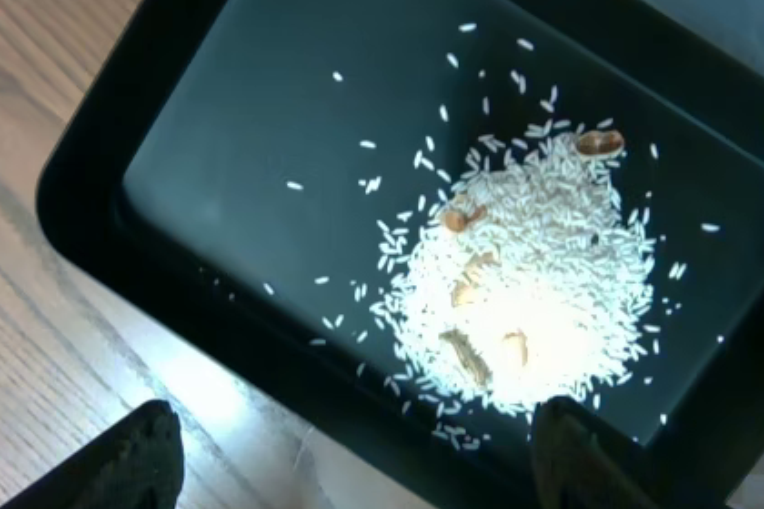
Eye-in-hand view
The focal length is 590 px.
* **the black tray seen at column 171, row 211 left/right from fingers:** Left: 3.1 in.
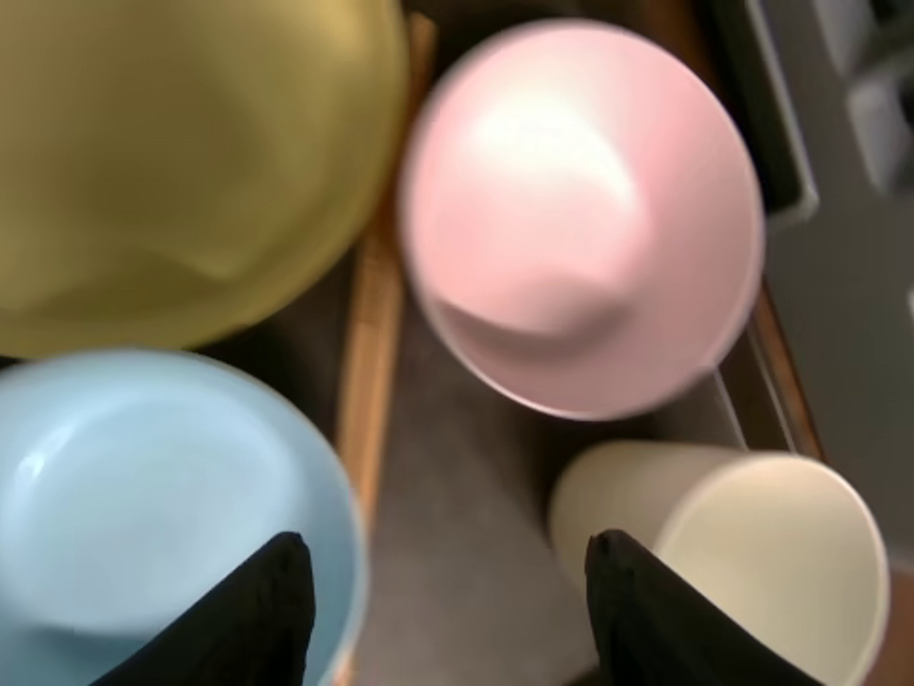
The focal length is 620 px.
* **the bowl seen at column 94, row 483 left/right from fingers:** Left: 4.4 in.
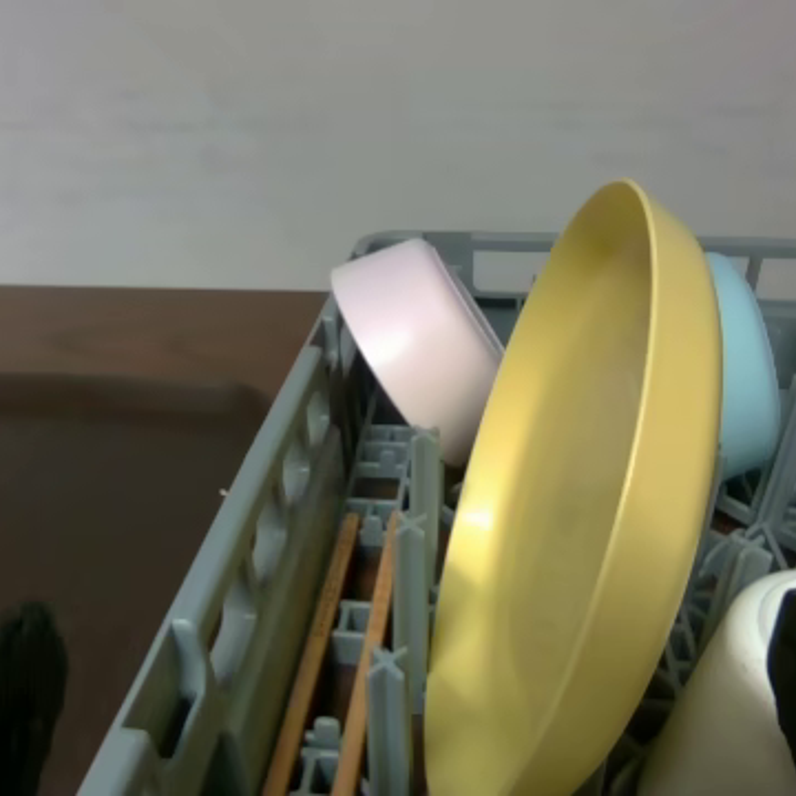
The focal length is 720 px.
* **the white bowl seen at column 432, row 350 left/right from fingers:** Right: 0.5 in.
